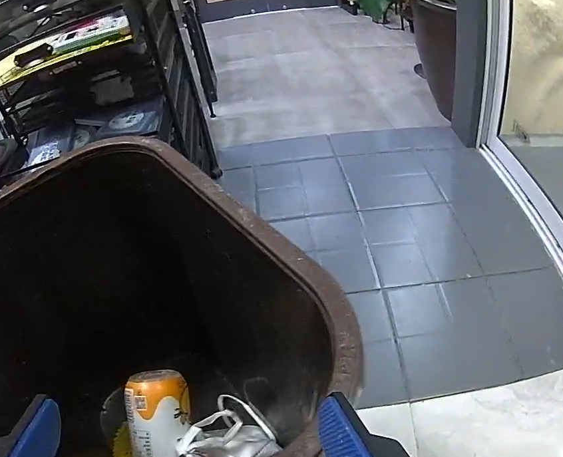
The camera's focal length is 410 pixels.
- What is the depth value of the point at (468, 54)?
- 48.5 in
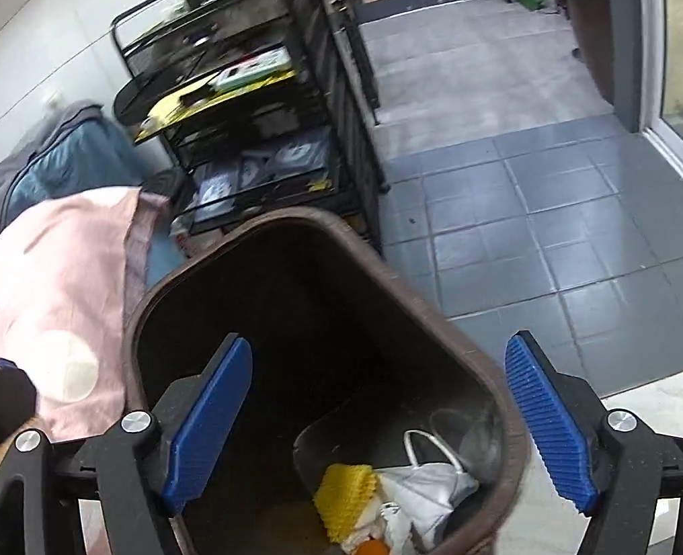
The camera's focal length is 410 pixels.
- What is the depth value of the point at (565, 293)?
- 35.8 in
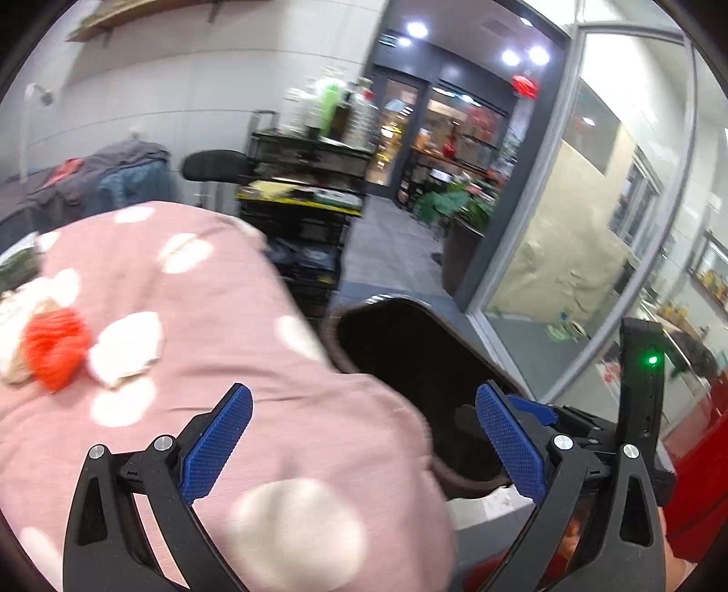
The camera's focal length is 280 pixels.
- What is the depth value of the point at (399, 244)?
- 109.8 in
